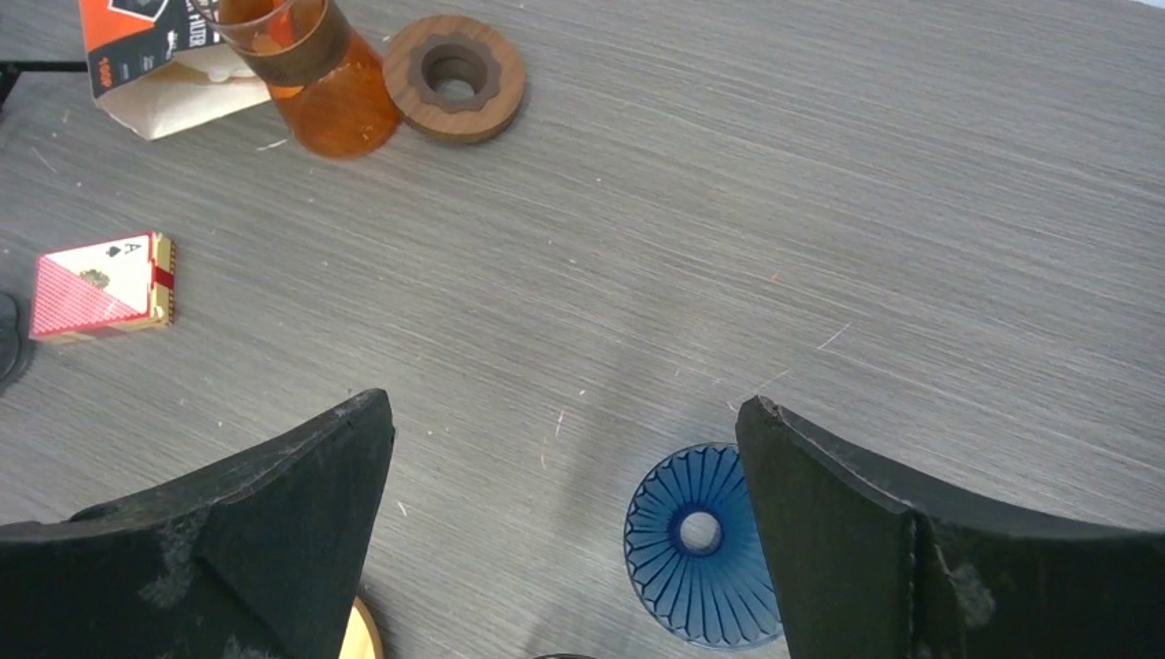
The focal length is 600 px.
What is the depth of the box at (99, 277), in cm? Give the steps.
Real size ≈ 6.9 cm
Endpoints: (93, 244), (111, 336)
Size in the image = sqrt((111 - 93)^2 + (336 - 244)^2) = 94 px
Distance from the camera = focal length * real size / size in the image = 600 * 6.9 / 94 = 44.0 cm
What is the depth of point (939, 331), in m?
0.377
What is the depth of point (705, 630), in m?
0.279
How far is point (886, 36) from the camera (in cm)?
43.3
